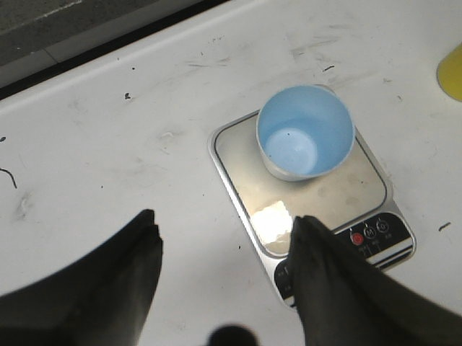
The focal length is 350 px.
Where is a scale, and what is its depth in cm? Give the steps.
Position in the image: (350, 198)
Endpoints: (244, 225), (378, 163)
Span in pixels = √((378 − 244)² + (225 − 163)²) = 148 px
True span ≈ 14.6 cm
Distance from the camera = focal length × true span ÷ span in pixels = 350 × 14.6 ÷ 148 = 34.5 cm
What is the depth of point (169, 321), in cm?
35.4
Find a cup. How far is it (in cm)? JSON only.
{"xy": [305, 127], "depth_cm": 34.6}
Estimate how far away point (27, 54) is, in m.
0.370
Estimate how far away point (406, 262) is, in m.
0.363
